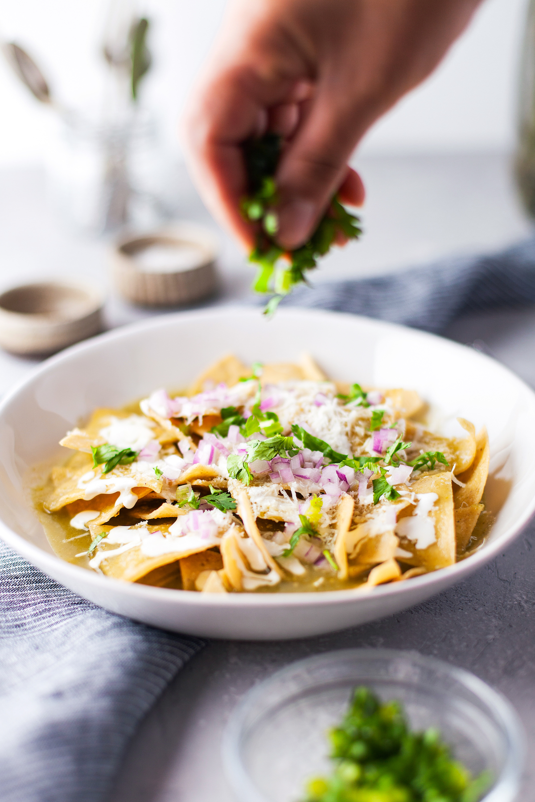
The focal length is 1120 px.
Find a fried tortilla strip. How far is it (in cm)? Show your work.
Pixel: (440, 523)
Edge pixels: (433, 570), (439, 473)
Span in pixels = √((439 - 433)² + (570 - 473)²) = 97 px
Real span ≈ 3.9 cm
Distance from the camera = focal length · real span / span in pixels = 1120 · 3.9 / 97 = 45.0 cm
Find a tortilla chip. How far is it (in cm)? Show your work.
Pixel: (84, 467)
Edge pixels: (55, 484), (155, 475)
Span in pixels = √((155 - 55)² + (484 - 475)²) = 100 px
Real span ≈ 4.5 cm
Distance from the camera = focal length · real span / span in pixels = 1120 · 4.5 / 100 = 50.4 cm
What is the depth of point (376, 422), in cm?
50.9
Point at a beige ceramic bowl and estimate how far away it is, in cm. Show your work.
Pixel: (166, 265)
Edge pixels: (113, 276), (216, 256)
Span in pixels = √((216 - 113)² + (276 - 256)²) = 105 px
Real span ≈ 7.0 cm
Distance from the camera = focal length · real span / span in pixels = 1120 · 7.0 / 105 = 74.7 cm
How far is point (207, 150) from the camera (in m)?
0.423
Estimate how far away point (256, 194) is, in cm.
43.6
